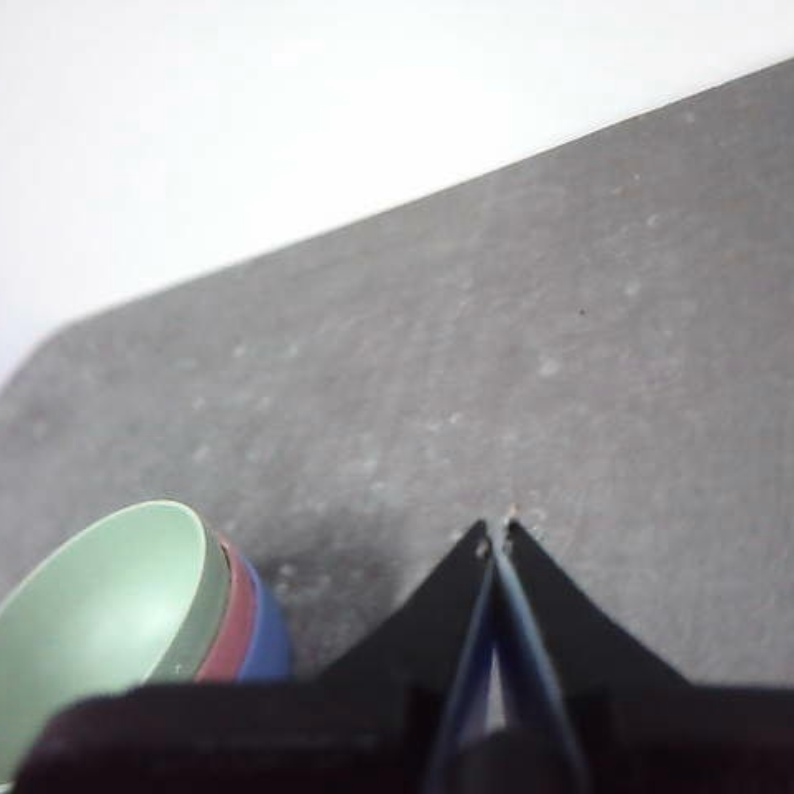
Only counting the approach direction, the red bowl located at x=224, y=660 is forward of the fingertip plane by 0.156 metres.
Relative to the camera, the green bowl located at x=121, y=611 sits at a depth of 0.426 metres.
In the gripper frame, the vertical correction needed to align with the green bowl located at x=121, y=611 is 0.196 metres down.
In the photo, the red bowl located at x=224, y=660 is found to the left of the gripper.
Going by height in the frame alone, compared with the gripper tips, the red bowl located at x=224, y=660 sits lower.
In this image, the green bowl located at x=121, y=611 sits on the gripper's left.
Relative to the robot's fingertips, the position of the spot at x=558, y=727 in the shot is lower.
